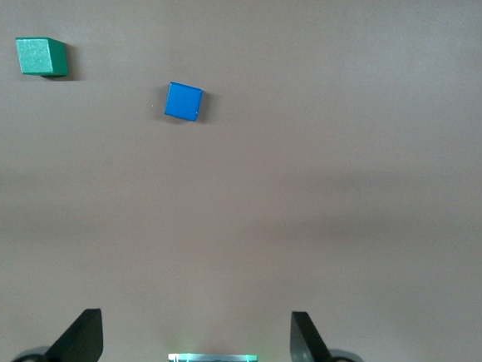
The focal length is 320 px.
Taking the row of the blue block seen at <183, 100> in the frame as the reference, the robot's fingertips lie below it.
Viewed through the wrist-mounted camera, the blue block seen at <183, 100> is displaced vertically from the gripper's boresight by 17.5 centimeters up.
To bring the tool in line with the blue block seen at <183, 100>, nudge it left.
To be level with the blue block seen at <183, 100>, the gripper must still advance 35.2 centimeters.
